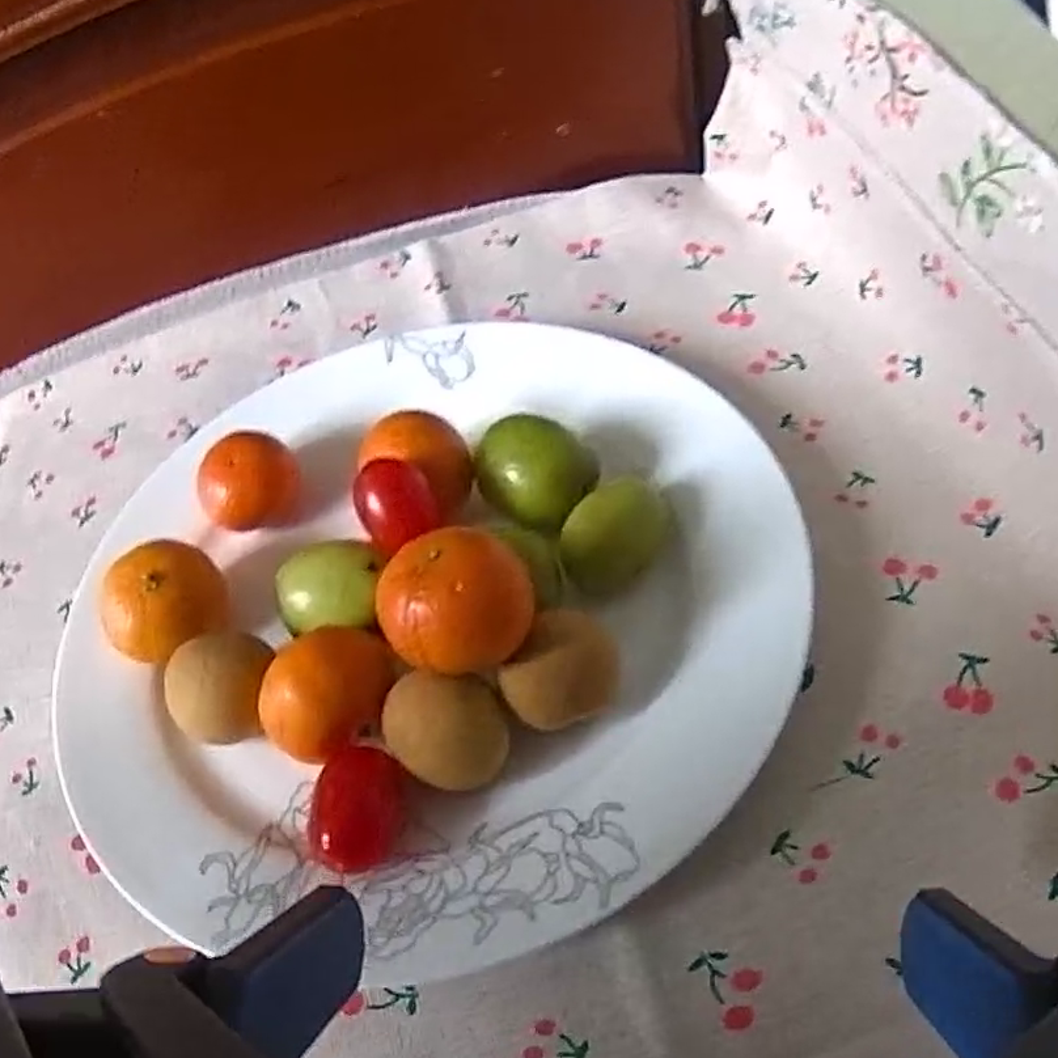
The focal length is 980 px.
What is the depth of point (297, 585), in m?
0.229
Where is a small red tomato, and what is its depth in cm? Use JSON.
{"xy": [356, 799], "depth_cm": 20.1}
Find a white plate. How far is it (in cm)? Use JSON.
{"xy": [596, 811], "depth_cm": 20.7}
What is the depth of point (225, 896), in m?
0.201
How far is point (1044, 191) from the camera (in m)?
0.188
